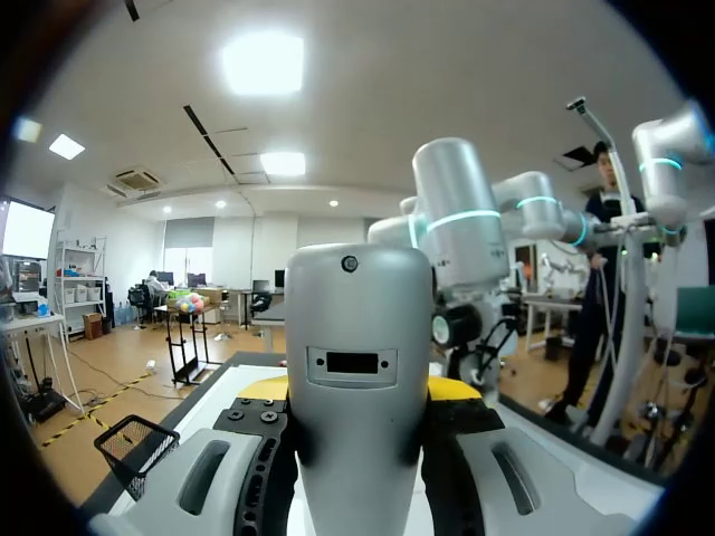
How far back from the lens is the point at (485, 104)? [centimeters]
157

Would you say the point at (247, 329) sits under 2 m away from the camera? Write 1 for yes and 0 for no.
0

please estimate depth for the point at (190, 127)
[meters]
1.64

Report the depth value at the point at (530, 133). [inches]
71

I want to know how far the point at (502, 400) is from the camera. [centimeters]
37

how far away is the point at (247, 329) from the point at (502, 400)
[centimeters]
454

